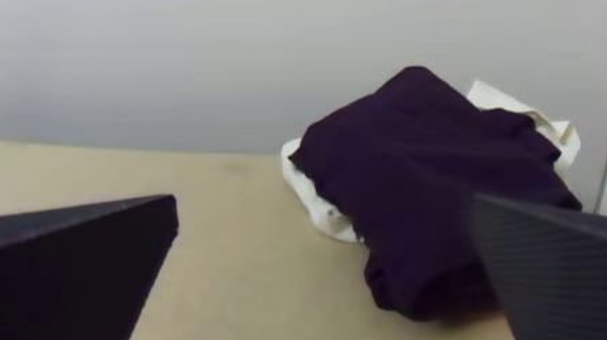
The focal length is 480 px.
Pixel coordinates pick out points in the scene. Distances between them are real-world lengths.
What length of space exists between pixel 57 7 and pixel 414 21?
0.534m

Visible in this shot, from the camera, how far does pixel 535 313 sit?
0.256ft

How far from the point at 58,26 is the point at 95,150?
0.758 ft

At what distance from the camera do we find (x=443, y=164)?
0.323m

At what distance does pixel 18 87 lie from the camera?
66.0cm

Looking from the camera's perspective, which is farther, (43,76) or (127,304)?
(43,76)

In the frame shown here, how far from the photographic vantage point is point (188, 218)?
418 mm

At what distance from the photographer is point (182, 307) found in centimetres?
30.3

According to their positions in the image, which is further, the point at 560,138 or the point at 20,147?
the point at 20,147

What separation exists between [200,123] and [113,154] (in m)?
0.166

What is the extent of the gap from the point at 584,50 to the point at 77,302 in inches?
30.73

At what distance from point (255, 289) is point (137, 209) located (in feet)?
0.823

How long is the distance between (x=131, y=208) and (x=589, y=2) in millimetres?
765

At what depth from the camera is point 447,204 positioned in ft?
0.925

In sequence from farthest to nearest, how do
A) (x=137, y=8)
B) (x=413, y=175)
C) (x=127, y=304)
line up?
(x=137, y=8), (x=413, y=175), (x=127, y=304)

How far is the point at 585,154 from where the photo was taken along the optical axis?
0.717 meters

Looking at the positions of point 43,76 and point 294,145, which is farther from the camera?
point 43,76

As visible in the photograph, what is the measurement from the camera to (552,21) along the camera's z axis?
2.064ft

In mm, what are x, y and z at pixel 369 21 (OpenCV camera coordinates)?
(91, -206, 632)

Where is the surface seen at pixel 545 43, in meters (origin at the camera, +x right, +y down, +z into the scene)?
(0.373, -0.185, 0.643)

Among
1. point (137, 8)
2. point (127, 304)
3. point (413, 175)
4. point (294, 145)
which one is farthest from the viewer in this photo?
point (137, 8)

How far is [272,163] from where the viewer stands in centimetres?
54.7

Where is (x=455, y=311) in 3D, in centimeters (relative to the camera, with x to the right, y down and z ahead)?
(10.1, 9.9, 30.1)
